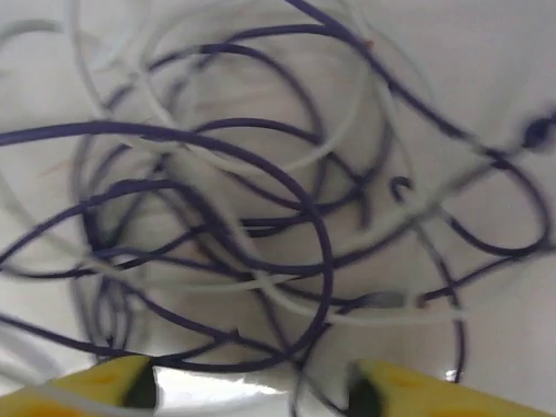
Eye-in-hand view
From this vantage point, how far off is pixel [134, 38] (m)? ~0.102 m
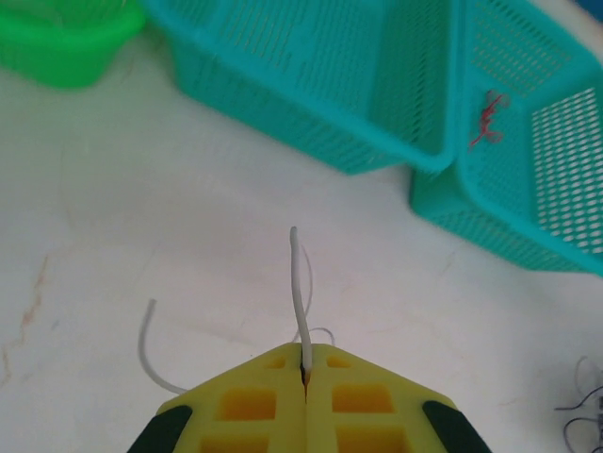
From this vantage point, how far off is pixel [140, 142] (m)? ~0.301 m
